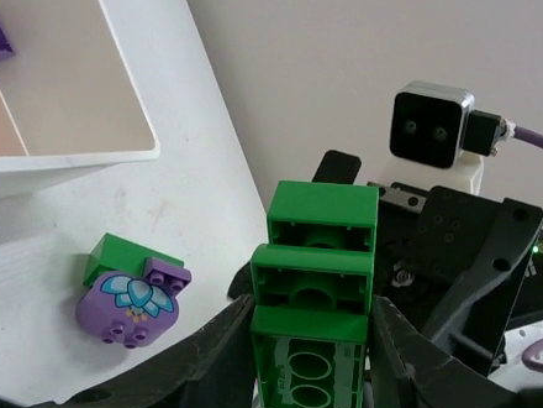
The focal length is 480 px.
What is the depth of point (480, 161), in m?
0.284
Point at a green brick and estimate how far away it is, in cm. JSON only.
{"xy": [325, 280], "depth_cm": 13.6}
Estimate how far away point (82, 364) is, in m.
0.327
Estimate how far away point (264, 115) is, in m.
0.781
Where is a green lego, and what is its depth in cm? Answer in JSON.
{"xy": [116, 252], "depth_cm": 34.7}
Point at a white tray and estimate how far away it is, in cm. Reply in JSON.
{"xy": [49, 115], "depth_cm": 32.6}
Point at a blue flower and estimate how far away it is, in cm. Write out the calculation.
Location: (143, 298)
Edges: (103, 285), (168, 312)
Span in pixels = sqrt((168 - 103)^2 + (312 - 285)^2) = 70 px
Actual span: about 4.8 cm
Distance = focal length * actual span / span in pixels = 480 * 4.8 / 70 = 32.9 cm
